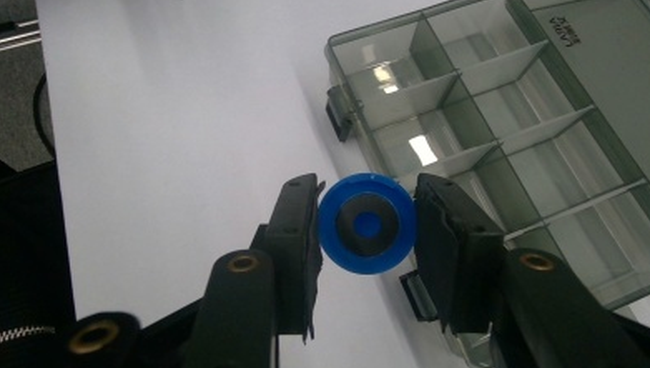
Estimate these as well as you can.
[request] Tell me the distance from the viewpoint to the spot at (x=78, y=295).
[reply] About 0.212 m.
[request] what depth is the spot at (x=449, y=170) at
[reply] About 0.212 m.
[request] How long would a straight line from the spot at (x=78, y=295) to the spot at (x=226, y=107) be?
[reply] About 0.144 m.
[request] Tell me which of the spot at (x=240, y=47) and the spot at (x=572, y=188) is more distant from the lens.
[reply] The spot at (x=240, y=47).
